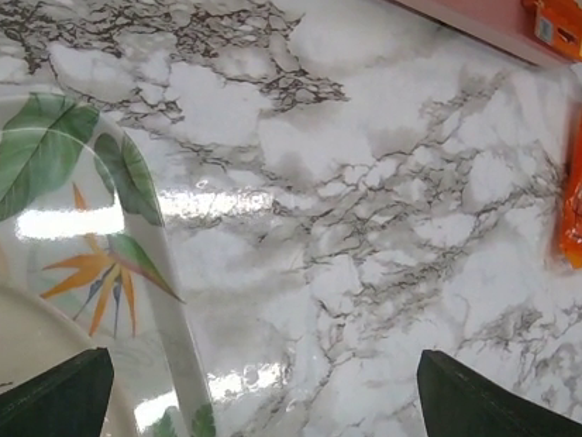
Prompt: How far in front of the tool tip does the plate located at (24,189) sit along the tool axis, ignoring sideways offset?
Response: 0.107 m

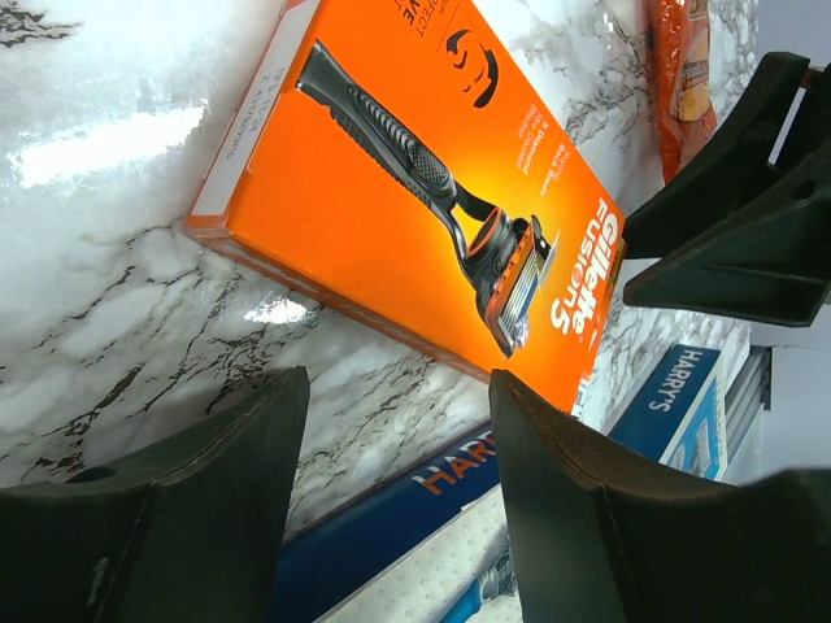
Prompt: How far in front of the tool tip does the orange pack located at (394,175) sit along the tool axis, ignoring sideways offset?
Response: 0.038 m

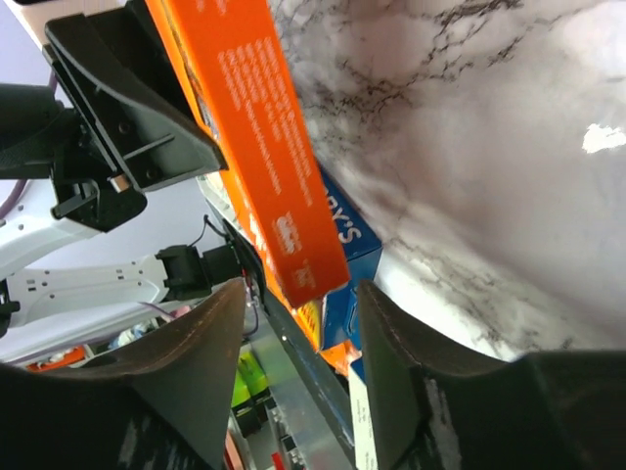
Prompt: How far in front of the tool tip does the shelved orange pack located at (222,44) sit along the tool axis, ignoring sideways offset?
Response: 0.030 m

